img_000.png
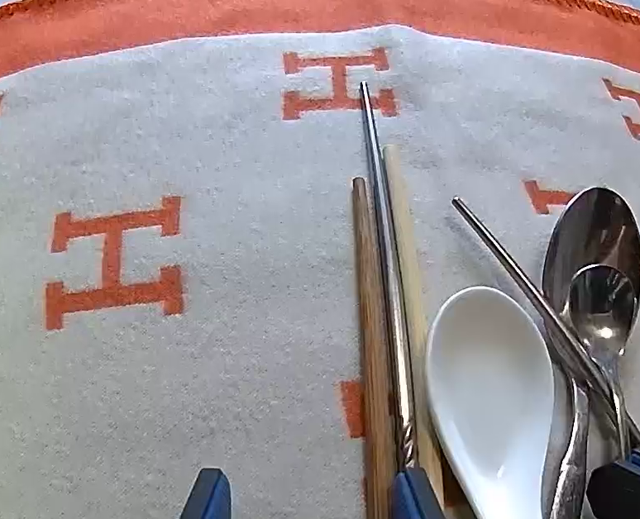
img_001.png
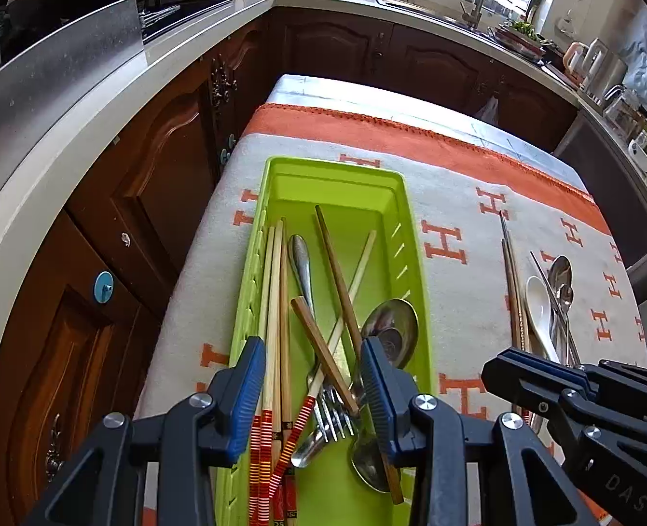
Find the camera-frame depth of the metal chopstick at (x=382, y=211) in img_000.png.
170 millimetres
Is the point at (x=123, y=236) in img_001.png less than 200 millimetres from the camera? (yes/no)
no
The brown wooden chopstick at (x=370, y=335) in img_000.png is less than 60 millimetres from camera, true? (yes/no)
no
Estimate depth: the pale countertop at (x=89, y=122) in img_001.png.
170 millimetres
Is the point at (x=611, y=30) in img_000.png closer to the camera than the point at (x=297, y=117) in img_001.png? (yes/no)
yes
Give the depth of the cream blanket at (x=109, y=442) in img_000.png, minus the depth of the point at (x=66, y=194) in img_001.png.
-42 millimetres
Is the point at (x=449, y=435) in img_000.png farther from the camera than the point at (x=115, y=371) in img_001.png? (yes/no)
no
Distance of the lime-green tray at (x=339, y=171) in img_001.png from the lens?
245 millimetres
